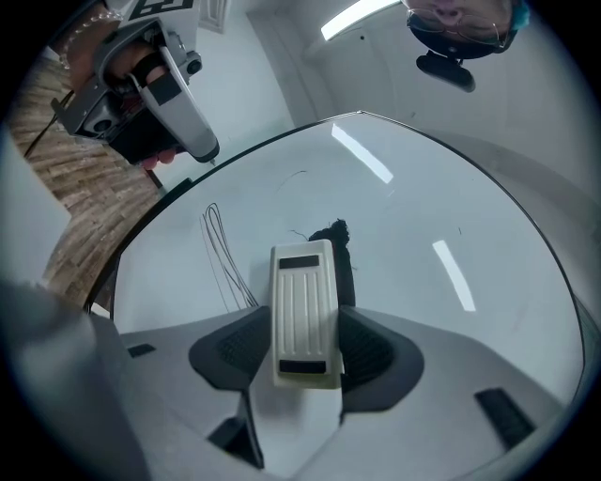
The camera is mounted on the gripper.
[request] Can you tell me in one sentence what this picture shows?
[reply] A fisheye view shows a gripper holding a cream ribbed block over a glossy white table, with another handheld gripper and part of a person's face near the top.
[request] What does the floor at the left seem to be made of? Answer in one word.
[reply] Wood
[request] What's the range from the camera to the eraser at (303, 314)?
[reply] 3.6 inches
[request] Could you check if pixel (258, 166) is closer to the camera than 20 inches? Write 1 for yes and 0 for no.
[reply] 1
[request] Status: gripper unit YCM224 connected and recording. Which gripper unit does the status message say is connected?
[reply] Unit YCM224
